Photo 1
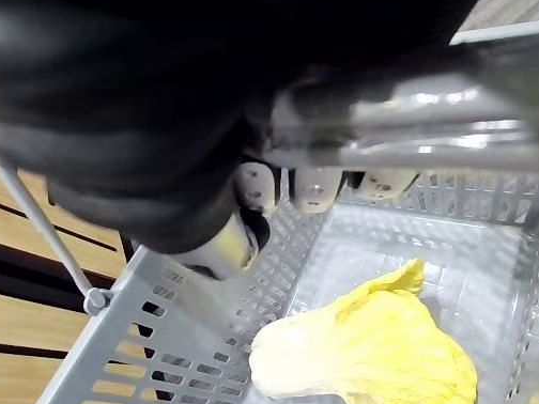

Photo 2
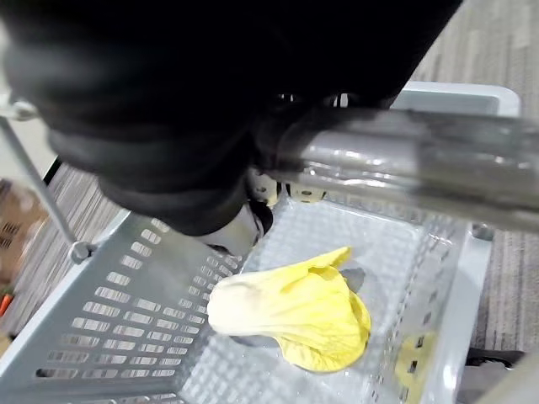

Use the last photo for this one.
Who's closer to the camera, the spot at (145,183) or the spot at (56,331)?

The spot at (145,183)

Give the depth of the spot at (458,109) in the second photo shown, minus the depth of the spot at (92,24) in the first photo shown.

171 millimeters

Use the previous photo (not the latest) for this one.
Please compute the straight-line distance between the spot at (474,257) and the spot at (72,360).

About 310 millimeters

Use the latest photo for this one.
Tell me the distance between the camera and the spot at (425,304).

About 179 millimeters

